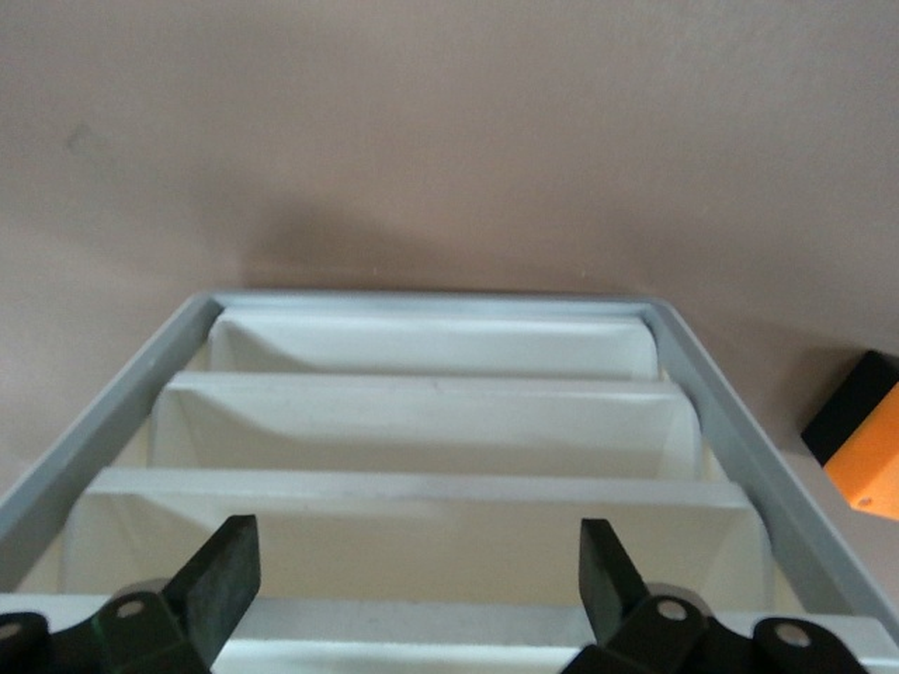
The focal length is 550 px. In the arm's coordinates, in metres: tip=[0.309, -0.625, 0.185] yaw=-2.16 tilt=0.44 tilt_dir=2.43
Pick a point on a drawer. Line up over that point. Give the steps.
Drawer: at (423, 625)
Spot straight below the gripper: (419, 548)
Error right in the image ≈ 0.003 m
Error up in the image ≈ -0.003 m
Image right, in the arm's axes = (cos(yaw), sin(yaw)) = (cos(-2.16), sin(-2.16)) = (-0.556, -0.831)
Image up, in the arm's axes = (-sin(yaw), cos(yaw)) = (0.831, -0.556)
Move = error right · image right + error up · image up = 0.003 · (-0.556, -0.831) + (-0.003) · (0.831, -0.556) = (-0.004, -0.001) m
Target = tip + move = (0.309, -0.625) + (-0.004, -0.001) = (0.305, -0.626) m
Length of the move = √((-0.004)² + (-0.001)²) = 0.004 m
Lined up already (within 0.02 m)? 0.004 < 0.02, so yes
